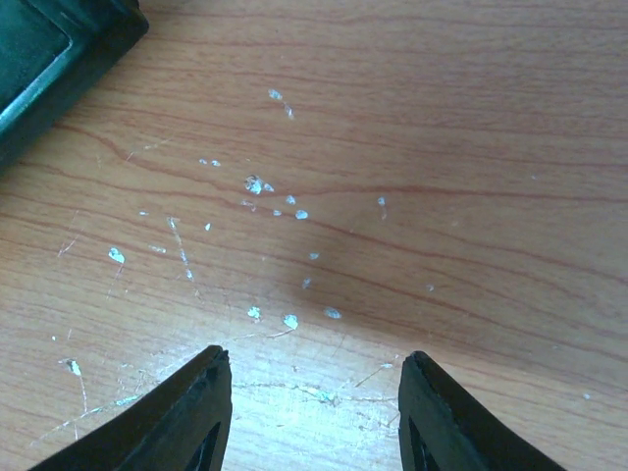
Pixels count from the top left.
1. What's the camera's distance to the surface at <497, 370> in inches?
4.3 inches.
2. How distant is the surface at <305, 34> from the surface at <110, 200> in inches?
3.3 inches.
3. What's the camera depth reading for the surface at <246, 220> in inches?
4.7 inches.
